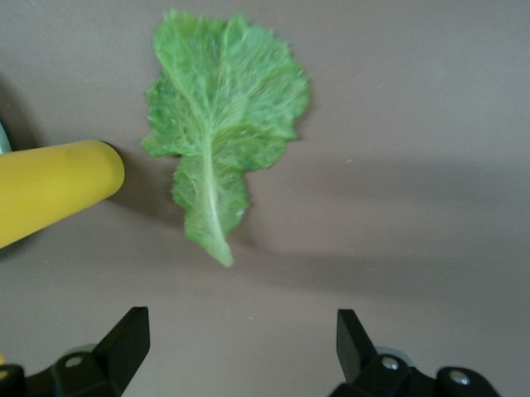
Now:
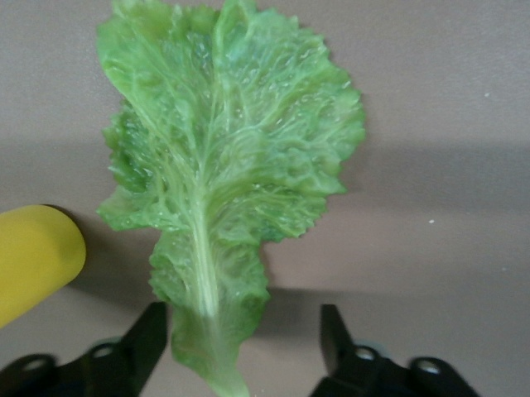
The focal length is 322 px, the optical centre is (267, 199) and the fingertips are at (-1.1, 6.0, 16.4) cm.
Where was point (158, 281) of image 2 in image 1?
[177, 190]
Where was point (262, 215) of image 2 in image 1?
[245, 153]
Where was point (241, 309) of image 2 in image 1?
[230, 209]
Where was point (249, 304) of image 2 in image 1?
[235, 206]
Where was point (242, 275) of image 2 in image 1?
[231, 189]
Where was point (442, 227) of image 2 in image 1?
[355, 163]
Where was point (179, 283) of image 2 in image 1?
[191, 191]
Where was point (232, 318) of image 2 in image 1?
[224, 213]
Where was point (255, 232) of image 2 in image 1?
[240, 163]
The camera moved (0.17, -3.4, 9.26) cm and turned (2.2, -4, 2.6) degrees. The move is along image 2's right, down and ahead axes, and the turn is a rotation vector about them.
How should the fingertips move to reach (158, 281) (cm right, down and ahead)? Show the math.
Match in image 1: (177, 190)
Lens distortion: small
Without the rotation = (177, 190) rotated by (-2.2, 4, -2.6) degrees = (201, 206)
Shift in y = 206 - 281 = -75 px
Pixels from centre = 206 - 199 = 7 px
Depth = (focal length · move down - pixels from centre · move ahead) / shift = (322 · (-3.4) - 7 · 9.26) / (-75) = (-1094.8 - 64.82) / (-75) = -1159.62 / (-75) = 15.5 cm
Right of the camera = (x - centre x) · depth / focal length = (158 - 267) · 15.5 / 322 = -5.2 cm
Down from the camera = (y - centre y) · depth / focal length = (281 - 199) · 15.5 / 322 = 3.9 cm
Offset = (right, down, depth) - fingertips = (-5.2, 3.9, 15.5) - (-1.1, 6.0, 16.4) = (-4.1, -2.1, -0.9) cm
Would closing now pinch that exact spot? no
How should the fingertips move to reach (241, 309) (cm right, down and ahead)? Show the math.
Match in image 1: (230, 209)
Lens distortion: small
Without the rotation = (230, 209) rotated by (-2.2, 4, -2.6) degrees = (253, 222)
Shift in y = 222 - 309 = -87 px
Pixels from centre = 222 - 199 = 23 px
Depth = (focal length · move down - pixels from centre · move ahead) / shift = (322 · (-3.4) - 23 · 9.26) / (-87) = (-1094.8 - 212.98) / (-87) = -1307.78 / (-87) = 15.0 cm
Right of the camera = (x - centre x) · depth / focal length = (241 - 267) · 15.0 / 322 = -1.2 cm
Down from the camera = (y - centre y) · depth / focal length = (309 - 199) · 15.0 / 322 = 5.1 cm
Offset = (right, down, depth) - fingertips = (-1.2, 5.1, 15.0) - (-1.1, 6.0, 16.4) = (-0.1, -0.9, -1.4) cm
Would closing now pinch that exact spot? maybe
